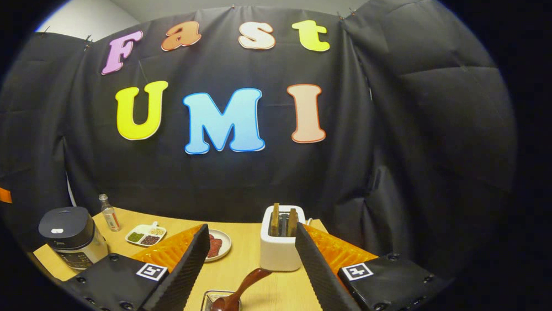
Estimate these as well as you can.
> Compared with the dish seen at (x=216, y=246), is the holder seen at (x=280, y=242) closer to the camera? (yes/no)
yes
